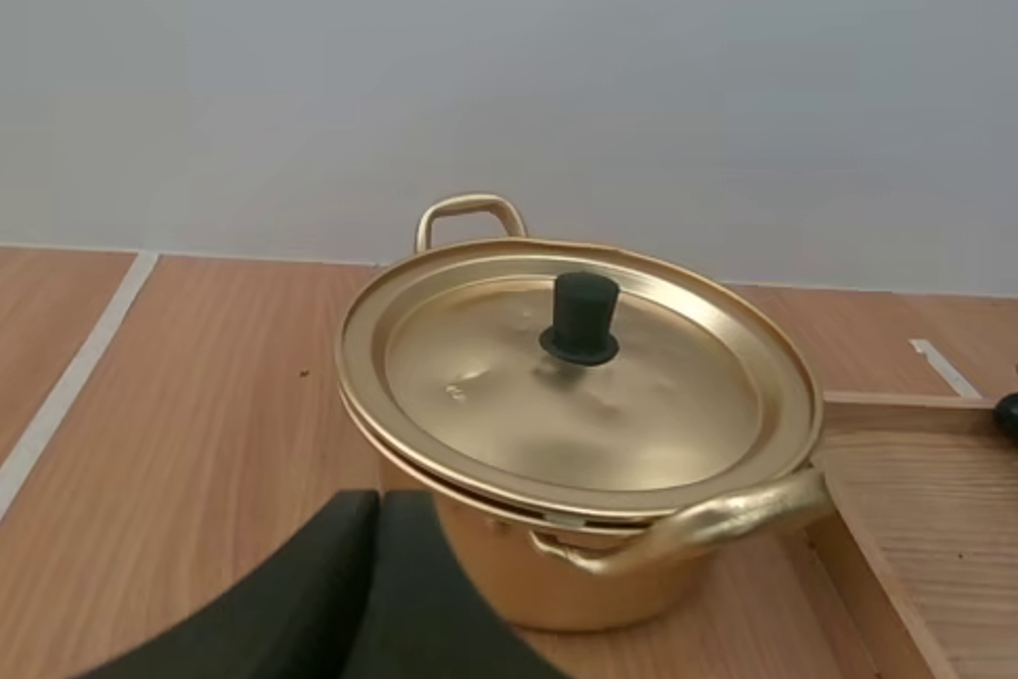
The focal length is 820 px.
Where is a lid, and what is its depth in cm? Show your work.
Pixel: (598, 382)
Edges: (337, 349), (822, 410)
Size in the image = √((822 - 337)² + (410 - 349)²) = 489 px
True size ≈ 16.5 cm
Distance from the camera = focal length · true size / size in the image = 820 · 16.5 / 489 = 27.7 cm
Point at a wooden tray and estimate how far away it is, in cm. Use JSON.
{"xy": [975, 575], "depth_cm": 30.0}
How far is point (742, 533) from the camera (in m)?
0.201
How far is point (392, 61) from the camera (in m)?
0.431
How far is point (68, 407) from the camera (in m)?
0.356
